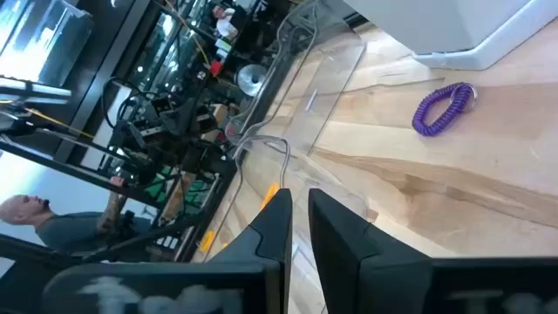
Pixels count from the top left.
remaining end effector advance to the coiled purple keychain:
15 centimetres
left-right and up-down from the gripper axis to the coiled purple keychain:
right 14 centimetres, then up 2 centimetres
